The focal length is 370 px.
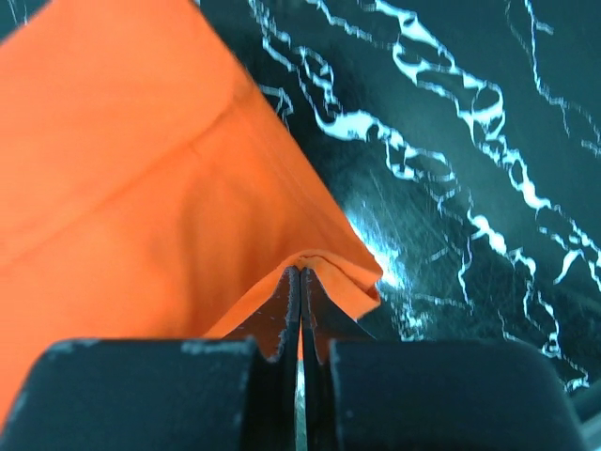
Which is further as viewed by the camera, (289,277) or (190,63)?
(190,63)

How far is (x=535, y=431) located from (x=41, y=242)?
268 millimetres

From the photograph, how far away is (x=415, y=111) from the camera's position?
8.34 inches

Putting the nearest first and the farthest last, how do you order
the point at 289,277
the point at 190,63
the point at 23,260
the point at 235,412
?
the point at 235,412 < the point at 289,277 < the point at 190,63 < the point at 23,260

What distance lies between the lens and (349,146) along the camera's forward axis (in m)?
0.216

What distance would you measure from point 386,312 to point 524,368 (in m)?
0.208

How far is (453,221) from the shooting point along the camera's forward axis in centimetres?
22.3

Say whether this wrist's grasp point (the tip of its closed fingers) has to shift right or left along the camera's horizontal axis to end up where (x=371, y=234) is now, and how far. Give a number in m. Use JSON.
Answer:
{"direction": "right", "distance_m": 0.043}

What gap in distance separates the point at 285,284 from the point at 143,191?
137 mm

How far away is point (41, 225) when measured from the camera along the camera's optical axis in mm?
223

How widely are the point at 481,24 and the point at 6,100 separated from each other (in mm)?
272

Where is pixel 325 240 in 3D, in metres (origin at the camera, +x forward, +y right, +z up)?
(0.217, 0.012, -0.006)

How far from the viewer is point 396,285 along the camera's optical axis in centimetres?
23.1

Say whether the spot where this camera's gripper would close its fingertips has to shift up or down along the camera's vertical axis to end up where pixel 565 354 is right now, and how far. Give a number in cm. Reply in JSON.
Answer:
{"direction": "down", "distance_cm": 6.2}

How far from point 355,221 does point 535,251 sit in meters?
0.114

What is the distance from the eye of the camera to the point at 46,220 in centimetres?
22.2

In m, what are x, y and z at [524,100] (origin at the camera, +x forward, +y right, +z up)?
(0.209, 0.127, 0.074)

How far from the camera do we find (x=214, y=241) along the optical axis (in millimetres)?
226

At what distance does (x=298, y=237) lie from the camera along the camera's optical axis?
22.4 centimetres

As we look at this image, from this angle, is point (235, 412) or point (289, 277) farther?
point (289, 277)

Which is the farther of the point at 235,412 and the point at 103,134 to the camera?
the point at 103,134

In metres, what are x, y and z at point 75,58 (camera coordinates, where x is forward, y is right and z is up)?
(0.204, -0.128, 0.096)

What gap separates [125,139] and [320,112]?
0.375 ft

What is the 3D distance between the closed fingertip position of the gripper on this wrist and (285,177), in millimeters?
84

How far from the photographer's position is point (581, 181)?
0.217 meters

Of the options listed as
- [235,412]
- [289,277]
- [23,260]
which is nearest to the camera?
[235,412]

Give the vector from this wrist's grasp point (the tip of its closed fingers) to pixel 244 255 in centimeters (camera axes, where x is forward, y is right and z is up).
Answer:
(7.8, -3.5, 0.4)
